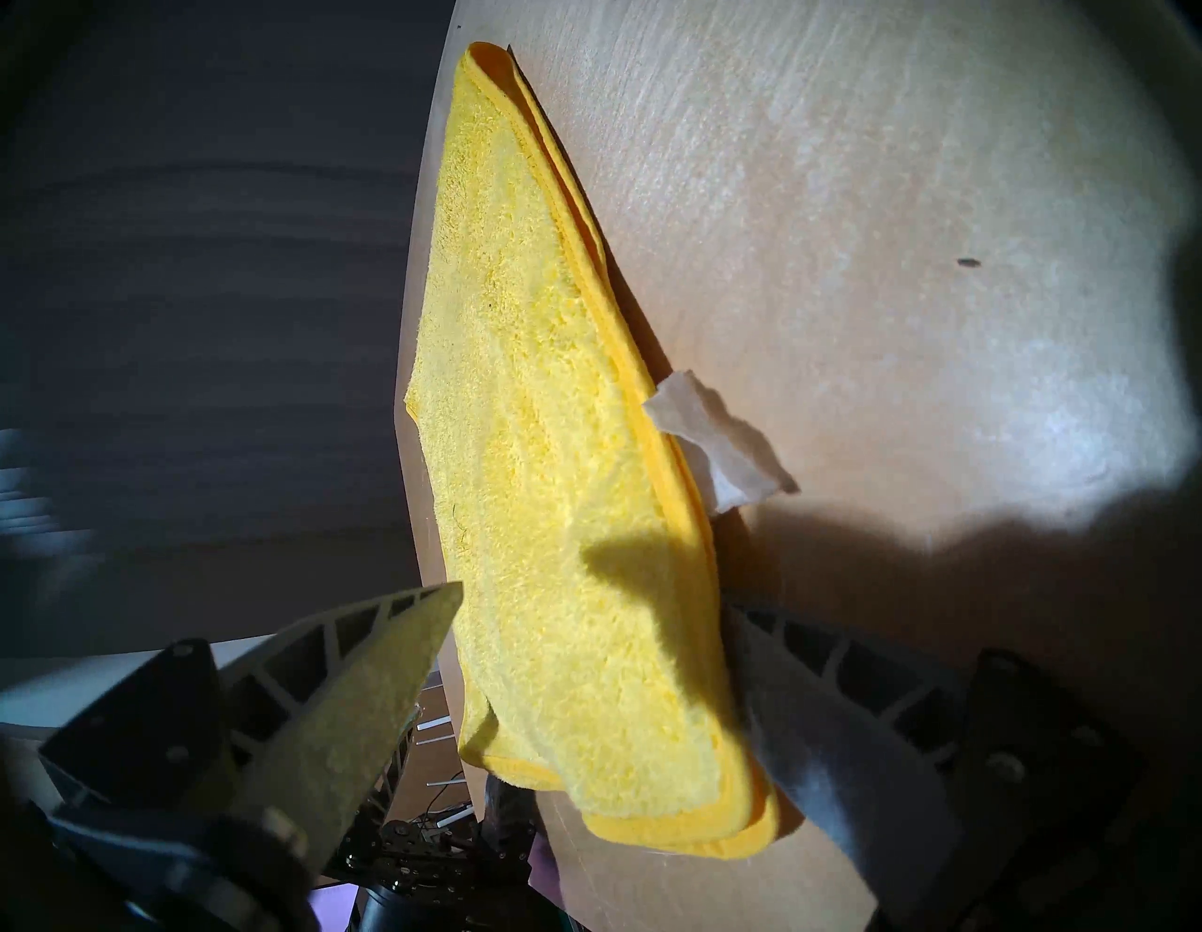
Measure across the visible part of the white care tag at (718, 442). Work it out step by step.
Real span ~ 1.7 cm
Endpoints: (686, 462), (749, 424)
Span in pixels = sqrt((749 - 686)**2 + (462 - 424)**2) = 74 px
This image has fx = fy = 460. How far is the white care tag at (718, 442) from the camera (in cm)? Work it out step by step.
Distance from the camera = focal length * real span / span in pixels = 460 * 1.7 / 74 = 10.6 cm
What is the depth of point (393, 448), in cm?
168.4
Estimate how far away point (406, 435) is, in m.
0.567
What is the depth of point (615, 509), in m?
0.128
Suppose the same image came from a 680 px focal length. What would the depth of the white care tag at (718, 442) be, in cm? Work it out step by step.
Distance from the camera = focal length * real span / span in pixels = 680 * 1.7 / 74 = 15.6 cm
